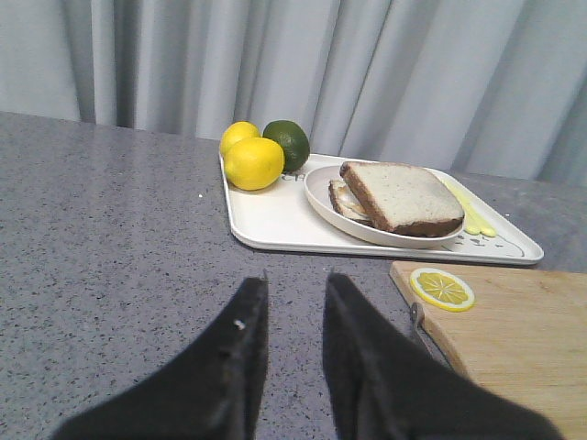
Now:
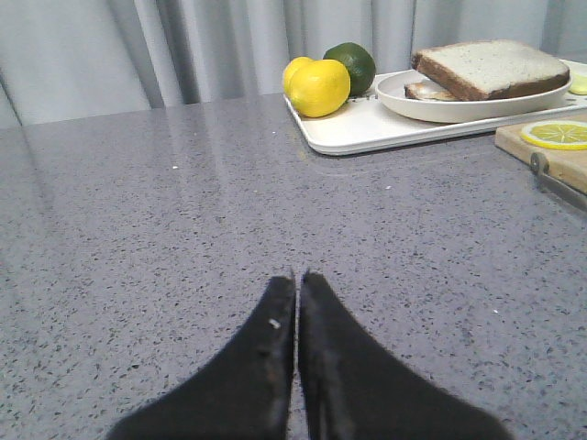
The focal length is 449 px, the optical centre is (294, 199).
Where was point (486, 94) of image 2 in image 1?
[392, 228]
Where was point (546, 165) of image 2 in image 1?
[421, 318]
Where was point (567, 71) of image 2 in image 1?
[462, 216]
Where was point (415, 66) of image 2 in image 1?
[342, 173]
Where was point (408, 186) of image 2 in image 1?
[307, 307]
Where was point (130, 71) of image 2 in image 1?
[68, 79]
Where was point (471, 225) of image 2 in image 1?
hidden
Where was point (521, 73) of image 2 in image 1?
[425, 210]
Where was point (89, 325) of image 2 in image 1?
out of view
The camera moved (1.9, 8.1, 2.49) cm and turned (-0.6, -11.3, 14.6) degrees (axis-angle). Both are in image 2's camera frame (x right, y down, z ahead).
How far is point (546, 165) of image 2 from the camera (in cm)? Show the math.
Same point in image 1: (421, 318)
Lens distortion: small
With the camera's turn undone = (421, 318) rotated by (0.6, 11.3, -14.6) degrees = (551, 272)
Parallax in y = 272 - 165 = 107 px
Pixels from centre = 272 - 199 = 73 px
Depth = (focal length * move down - pixels from centre * move ahead) / parallax = (449 * 8.1 - 73 * 2.49) / 107 = (3636.9 - 181.77) / 107 = 3455.13 / 107 = 32.3 cm
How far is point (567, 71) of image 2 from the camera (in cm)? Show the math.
Same point in image 1: (462, 216)
Lens distortion: small
With the camera's turn undone = (462, 216) rotated by (0.6, 11.3, -14.6) degrees = (570, 154)
Parallax in y = 154 - 71 = 83 px
Pixels from centre = 154 - 199 = -45 px
Depth = (focal length * move down - pixels from centre * move ahead) / parallax = (449 * 8.1 - (-45) * 2.49) / 83 = (3636.9 - (-112.05)) / 83 = 3748.95 / 83 = 45.2 cm
